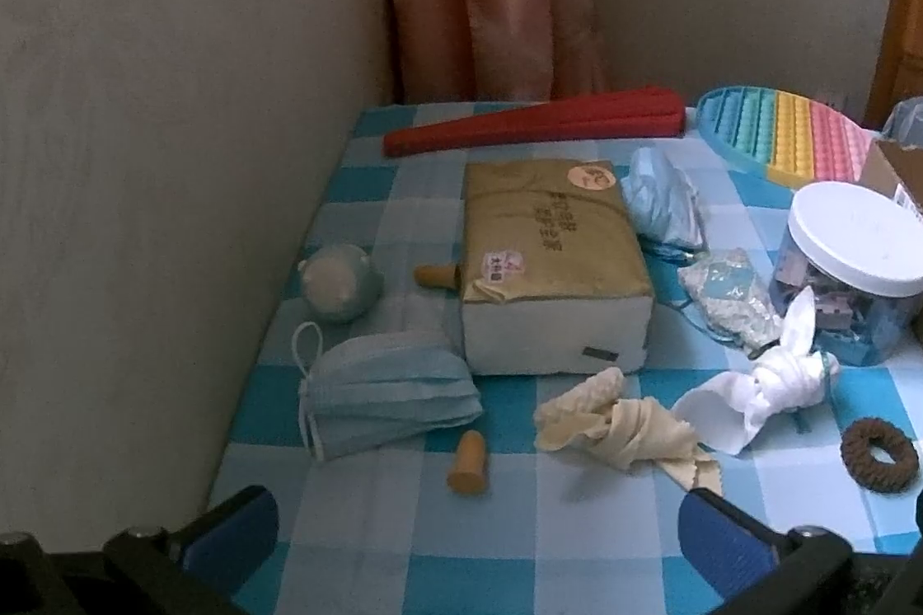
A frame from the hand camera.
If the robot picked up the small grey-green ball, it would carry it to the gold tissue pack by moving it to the right in the frame.
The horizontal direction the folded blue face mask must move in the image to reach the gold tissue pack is right.
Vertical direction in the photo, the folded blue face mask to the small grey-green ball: up.
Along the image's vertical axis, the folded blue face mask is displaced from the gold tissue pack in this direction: down.
